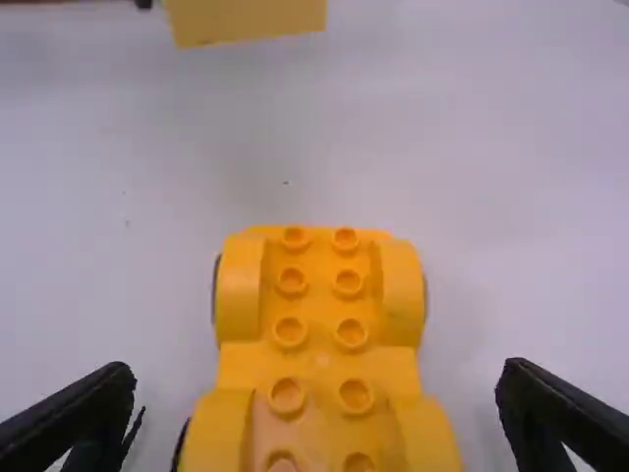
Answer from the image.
Calculate the distance from the spot at (428, 169) to the spot at (594, 197).
(A) 76 mm
(B) 148 mm
Answer:
(A)
The spot at (594, 197) is how far from the camera?
(A) 174 mm
(B) 252 mm
(C) 83 mm
(D) 120 mm
Answer:
(A)
Guess how far the spot at (570, 153) is from the lens.
(A) 195 mm
(B) 104 mm
(C) 367 mm
(D) 55 mm
Answer:
(A)
how far is it the spot at (291, 346) to the spot at (196, 359)
(A) 39 mm
(B) 74 mm
(C) 272 mm
(D) 142 mm
Answer:
(A)
Depth of the spot at (196, 359) from the viewer?
(A) 232 mm
(B) 117 mm
Answer:
(B)
distance camera the spot at (29, 231)
(A) 145 mm
(B) 283 mm
(C) 75 mm
Answer:
(A)
